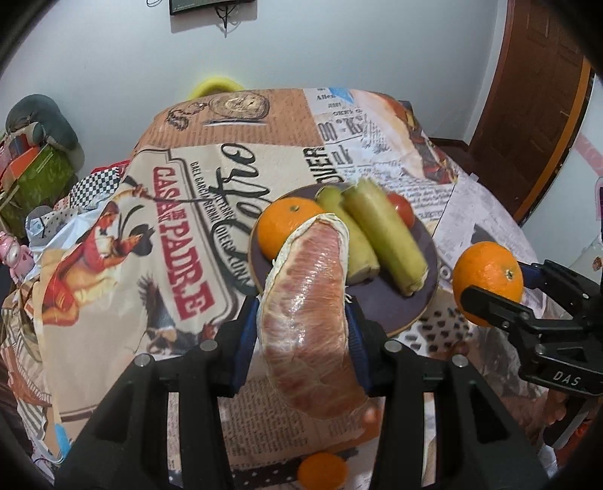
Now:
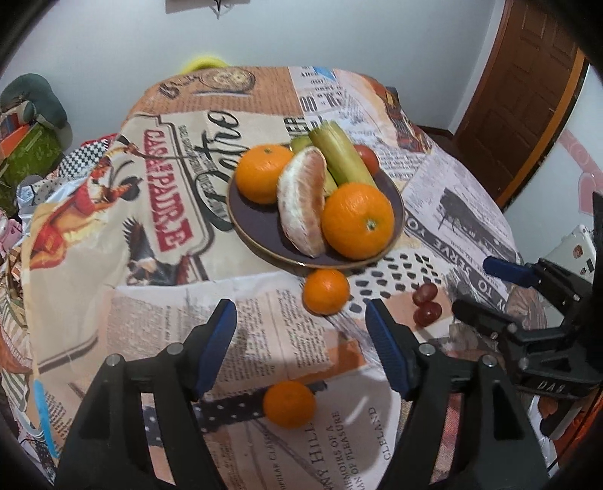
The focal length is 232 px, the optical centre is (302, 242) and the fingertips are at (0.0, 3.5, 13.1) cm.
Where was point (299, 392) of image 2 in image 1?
[332, 462]
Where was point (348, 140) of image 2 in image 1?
[382, 191]
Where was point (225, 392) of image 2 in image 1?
[259, 463]
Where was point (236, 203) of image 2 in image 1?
[260, 265]
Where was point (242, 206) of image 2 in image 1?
[266, 269]
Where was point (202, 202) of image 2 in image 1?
[221, 260]
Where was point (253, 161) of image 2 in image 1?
[279, 222]
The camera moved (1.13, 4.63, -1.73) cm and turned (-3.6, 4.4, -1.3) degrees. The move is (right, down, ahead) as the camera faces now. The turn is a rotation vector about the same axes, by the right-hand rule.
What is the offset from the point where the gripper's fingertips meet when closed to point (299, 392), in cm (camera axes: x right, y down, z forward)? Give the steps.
In image 1: (332, 462)
Lens distortion: too large to triangulate
Estimated depth ~ 12.8 cm
Right of the camera ~ -0.2 cm
Down from the camera ~ 9.7 cm
From the fingertips = (right, down, depth) - fingertips = (-0.2, 9.7, 12.8) - (0.0, 3.5, 13.1) = (-0.2, 6.2, -0.3) cm
Would closing now pinch that exact spot? no
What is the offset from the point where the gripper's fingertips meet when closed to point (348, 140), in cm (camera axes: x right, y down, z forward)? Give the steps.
In image 1: (382, 191)
Lens distortion: too large to triangulate
Estimated depth ~ 22.2 cm
Right of the camera ~ 4.8 cm
Down from the camera ~ -10.7 cm
From the fingertips = (right, down, depth) - fingertips = (4.8, -10.7, 22.2) - (0.0, 3.5, 13.1) = (4.8, -14.2, 9.1) cm
Would closing now pinch that exact spot? no
